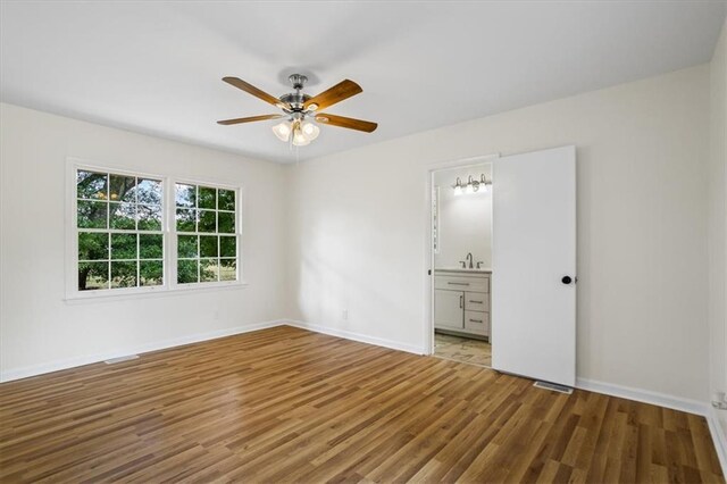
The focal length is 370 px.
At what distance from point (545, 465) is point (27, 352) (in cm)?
458

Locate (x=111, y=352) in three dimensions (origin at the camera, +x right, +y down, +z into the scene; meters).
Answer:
(-2.83, 1.24, 4.10)

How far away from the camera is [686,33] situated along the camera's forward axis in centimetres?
232

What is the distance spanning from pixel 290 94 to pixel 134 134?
2.53 meters

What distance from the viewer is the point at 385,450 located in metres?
2.26

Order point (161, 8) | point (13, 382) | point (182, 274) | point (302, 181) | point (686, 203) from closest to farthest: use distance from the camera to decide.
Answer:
point (161, 8), point (686, 203), point (13, 382), point (182, 274), point (302, 181)

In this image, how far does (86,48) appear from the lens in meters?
2.50

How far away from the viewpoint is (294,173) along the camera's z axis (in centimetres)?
589

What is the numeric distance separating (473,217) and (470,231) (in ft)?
0.69

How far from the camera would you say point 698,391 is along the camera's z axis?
2.71 metres

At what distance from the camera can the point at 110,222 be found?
423 centimetres

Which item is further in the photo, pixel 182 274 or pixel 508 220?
pixel 182 274

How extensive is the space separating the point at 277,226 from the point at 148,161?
2.06 m

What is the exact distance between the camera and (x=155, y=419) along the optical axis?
105 inches

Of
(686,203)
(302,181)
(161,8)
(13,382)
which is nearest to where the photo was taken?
(161,8)

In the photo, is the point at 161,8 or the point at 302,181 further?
the point at 302,181

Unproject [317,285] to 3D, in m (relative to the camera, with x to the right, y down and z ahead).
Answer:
(-0.70, 0.66, 5.55)

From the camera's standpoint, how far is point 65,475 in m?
2.02

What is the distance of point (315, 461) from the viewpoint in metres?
2.14

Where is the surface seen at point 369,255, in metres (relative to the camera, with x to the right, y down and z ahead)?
(0.08, 0.17, 4.87)

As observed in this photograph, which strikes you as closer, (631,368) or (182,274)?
(631,368)

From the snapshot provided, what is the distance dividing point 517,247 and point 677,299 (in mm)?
1235

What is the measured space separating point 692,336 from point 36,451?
4562mm
